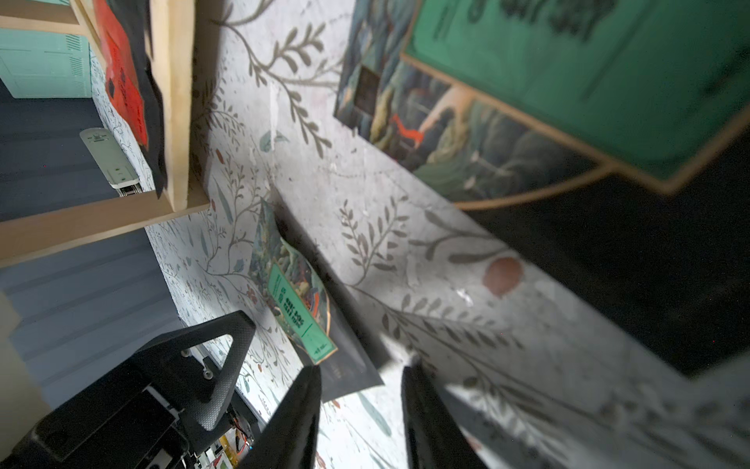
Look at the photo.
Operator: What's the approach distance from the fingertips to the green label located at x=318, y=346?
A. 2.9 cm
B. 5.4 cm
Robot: A
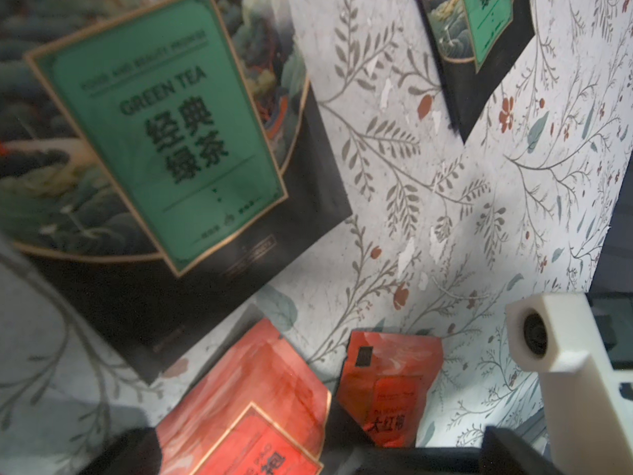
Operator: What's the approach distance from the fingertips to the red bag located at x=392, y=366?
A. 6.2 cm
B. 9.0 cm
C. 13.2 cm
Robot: A
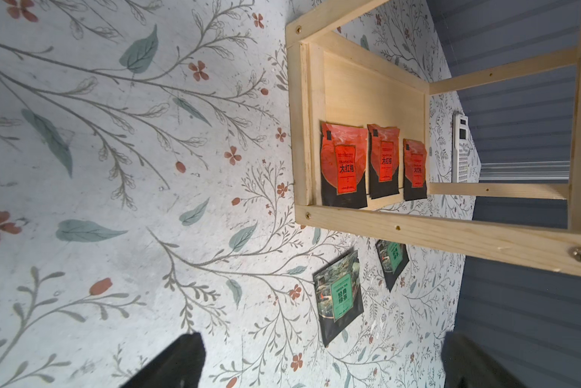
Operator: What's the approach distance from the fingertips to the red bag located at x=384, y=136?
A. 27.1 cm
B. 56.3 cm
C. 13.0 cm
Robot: A
